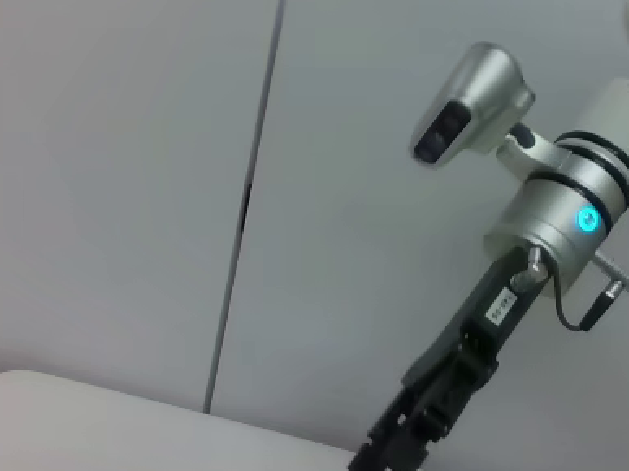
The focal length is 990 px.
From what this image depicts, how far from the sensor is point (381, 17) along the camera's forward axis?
784 millimetres

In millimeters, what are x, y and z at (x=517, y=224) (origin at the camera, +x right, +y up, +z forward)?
(121, 6, 592)

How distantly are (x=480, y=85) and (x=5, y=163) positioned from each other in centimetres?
44.8

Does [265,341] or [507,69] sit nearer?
[507,69]

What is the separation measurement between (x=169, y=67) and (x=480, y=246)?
294 mm

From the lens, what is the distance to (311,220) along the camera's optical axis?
32.28 inches

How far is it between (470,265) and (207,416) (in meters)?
0.255

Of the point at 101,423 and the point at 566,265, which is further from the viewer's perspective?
the point at 101,423

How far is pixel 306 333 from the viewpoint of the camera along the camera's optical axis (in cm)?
83.5

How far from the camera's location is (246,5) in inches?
31.43

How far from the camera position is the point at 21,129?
33.31 inches

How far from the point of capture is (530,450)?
2.685ft

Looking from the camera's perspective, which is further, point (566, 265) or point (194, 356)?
point (194, 356)

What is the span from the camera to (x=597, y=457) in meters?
0.810

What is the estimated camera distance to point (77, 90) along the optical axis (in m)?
0.833

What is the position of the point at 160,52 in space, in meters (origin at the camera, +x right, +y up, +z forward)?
(-0.128, 0.152, 0.816)

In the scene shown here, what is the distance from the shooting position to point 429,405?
55.5 centimetres

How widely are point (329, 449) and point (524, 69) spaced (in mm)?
346

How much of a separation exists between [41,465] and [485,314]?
1.098 ft

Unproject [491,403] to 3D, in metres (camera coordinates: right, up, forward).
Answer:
(0.145, -0.138, 0.819)

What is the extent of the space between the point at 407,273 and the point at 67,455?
30.0 cm
